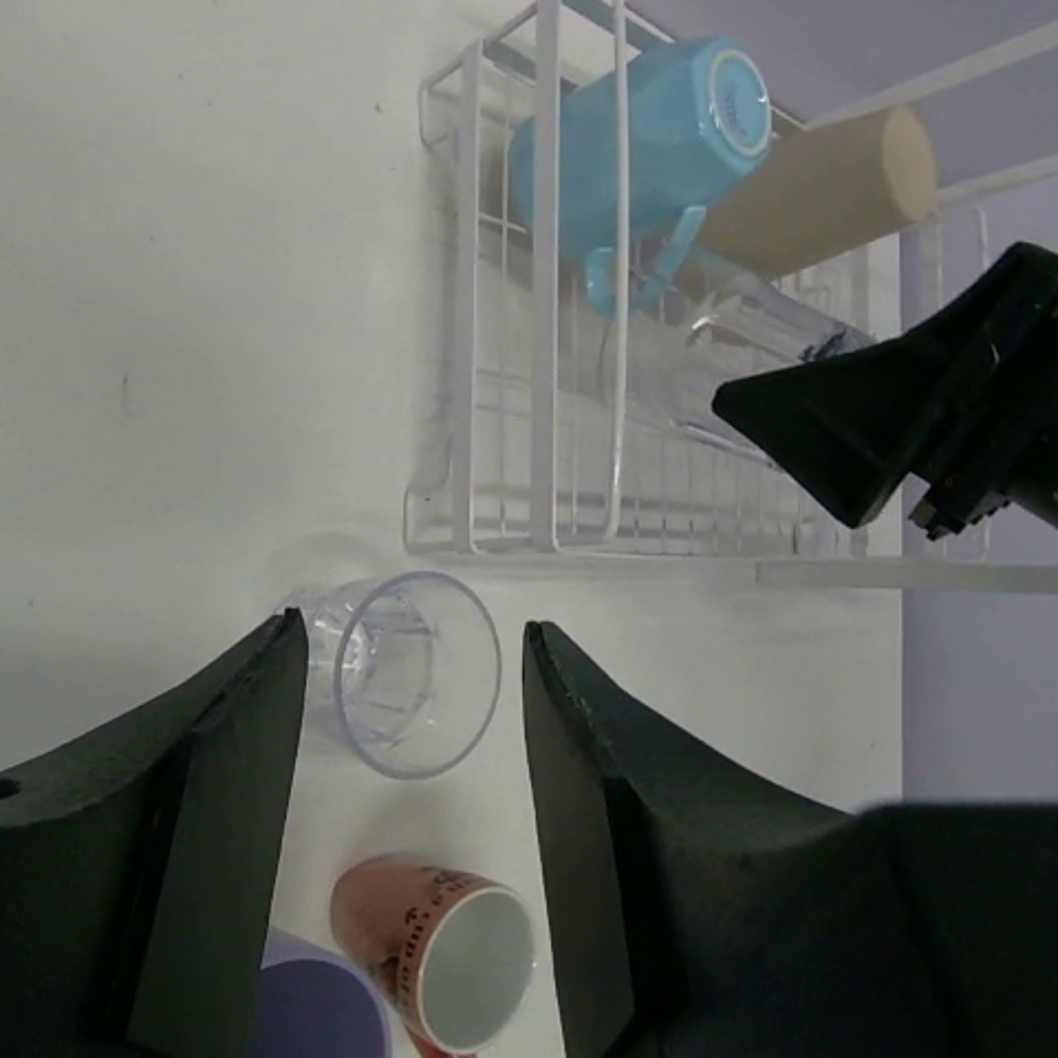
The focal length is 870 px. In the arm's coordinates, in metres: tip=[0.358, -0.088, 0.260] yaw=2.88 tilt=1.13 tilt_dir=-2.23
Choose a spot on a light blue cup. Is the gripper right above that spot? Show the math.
Light blue cup: pixel (671, 128)
Spot straight below the gripper: (40, 624)
Error right in the picture ≈ 0.209 m
Error up in the picture ≈ 0.222 m
Picture right, in the arm's axes = (cos(yaw), sin(yaw)) = (cos(2.88), sin(2.88)) = (-0.966, 0.259)
Picture up, in the arm's axes = (-sin(yaw), cos(yaw)) = (-0.259, -0.966)
Move = error right × picture right + error up × picture up = 0.209 × (-0.966, 0.259) + 0.222 × (-0.259, -0.966) = (-0.259, -0.160) m
New position = tip + move = (0.358, -0.088) + (-0.259, -0.160) = (0.099, -0.248) m
Length of the move = √((-0.259)² + (-0.160)²) = 0.304 m
Lined up (within 0.02 m)? 0.304 ≥ 0.02, so no
